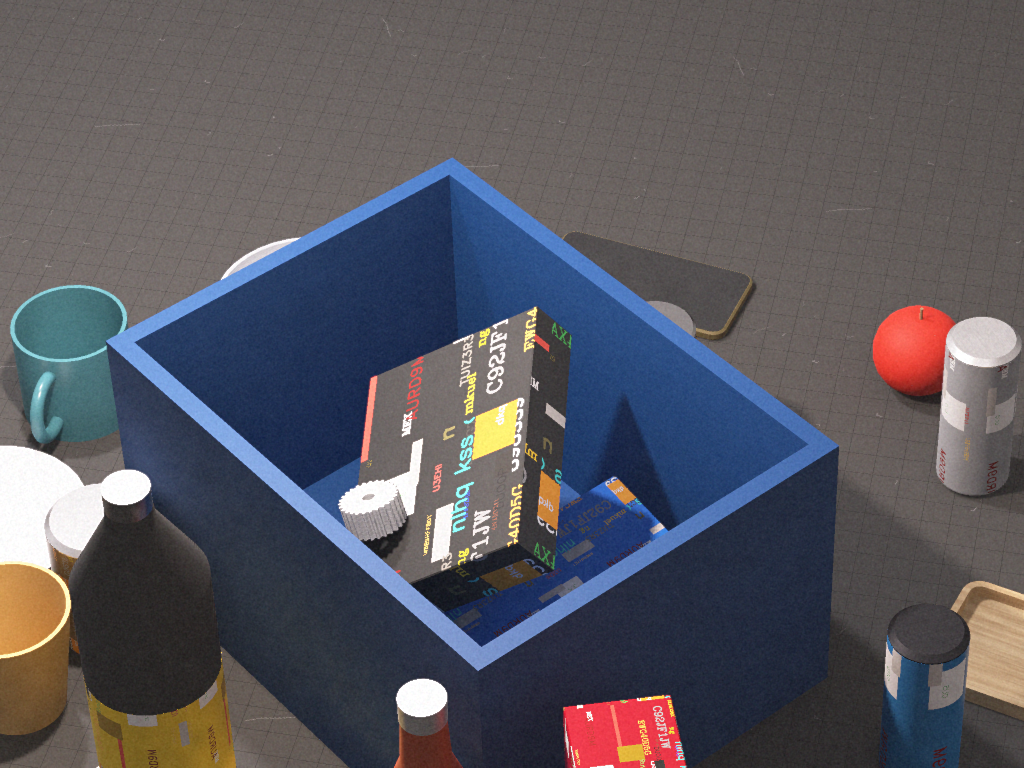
Find the distance between the can at (924,688) and the camera.
Answer: 2.10 m
Find the distance between the point at (229,602) and the camera.
Answer: 2.25 m
Please determine how far apart the point at (229,602) and the can at (924,688) are.
Answer: 0.48 m
So how far away from us is the gear at (373,510) in this picture?
Answer: 2.14 m
is the box at (473,458) behind the point at (689,184) depth-wise
Answer: nope
Along the viewing direction, how far away is the point at (491,671)?
Answer: 1.98 m
How far from the camera would you say the point at (399,244) is?
Answer: 2.33 m
